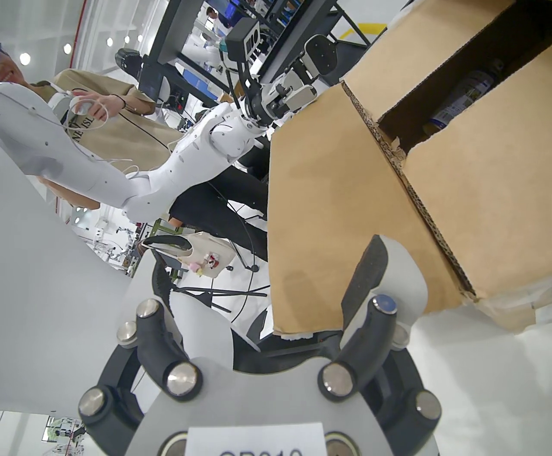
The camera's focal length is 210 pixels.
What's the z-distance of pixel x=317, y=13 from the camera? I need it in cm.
Around 54.2 centimetres.
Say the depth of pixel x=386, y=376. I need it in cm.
Around 7.5 centimetres.
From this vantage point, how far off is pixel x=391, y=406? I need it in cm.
Around 6.7 centimetres.
